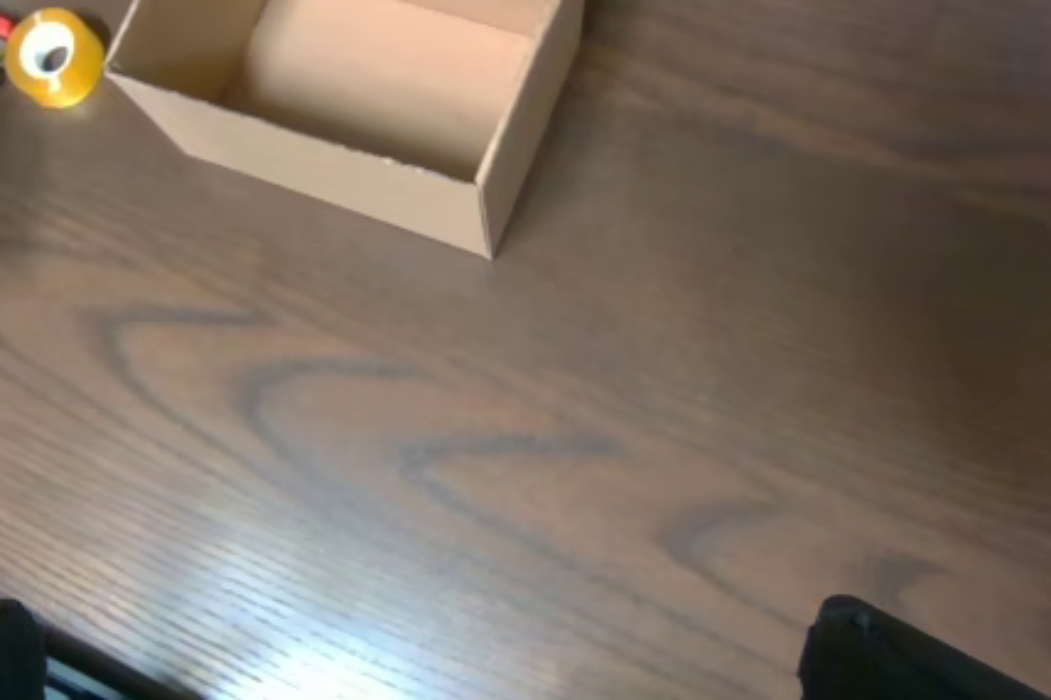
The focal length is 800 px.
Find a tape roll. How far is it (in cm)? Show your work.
Position in the image: (55, 62)
Edges: (15, 27), (95, 88)
Span in the image = √((95 − 15)² + (88 − 27)²) = 101 px
Actual span ≈ 6.0 cm
Depth = focal length × actual span / span in the image = 800 × 6.0 / 101 = 47.5 cm
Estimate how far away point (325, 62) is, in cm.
46.5
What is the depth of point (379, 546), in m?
0.415
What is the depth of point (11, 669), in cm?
9.2
